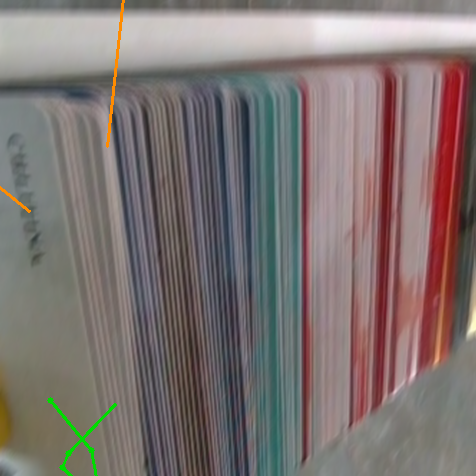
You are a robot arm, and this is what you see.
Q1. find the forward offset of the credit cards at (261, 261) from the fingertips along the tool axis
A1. 1.8 cm

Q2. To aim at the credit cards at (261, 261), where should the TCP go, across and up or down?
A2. Right by 0.1 cm, up by 1.7 cm

